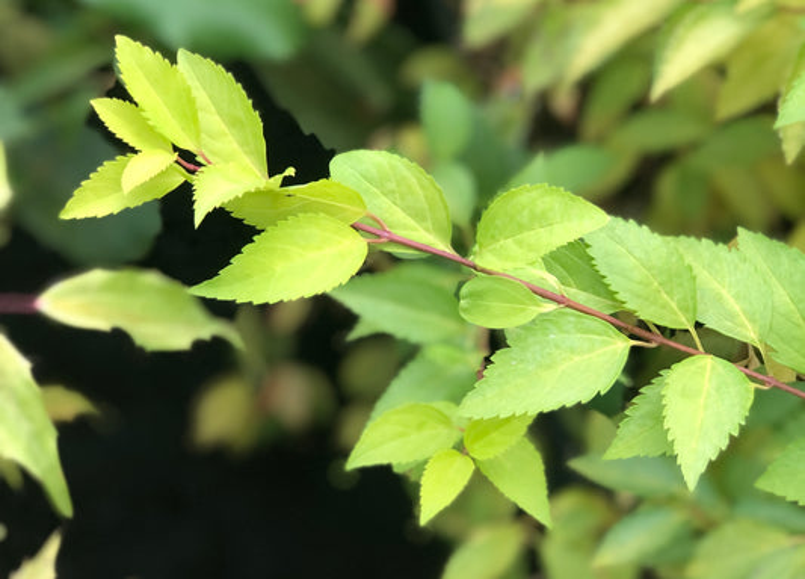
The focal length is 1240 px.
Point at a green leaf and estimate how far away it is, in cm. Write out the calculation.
Position in the image: (133, 309)
Opposite edges: (40, 295), (233, 330)
Size in pixels = √((233 − 40)² + (330 − 295)²) = 196 px
Real size ≈ 6.0 cm
Depth = focal length × real size / size in pixels = 1240 × 6.0 / 196 = 38.0 cm
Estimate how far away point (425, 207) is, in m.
0.294
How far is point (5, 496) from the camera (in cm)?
38.1
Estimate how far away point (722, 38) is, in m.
0.403
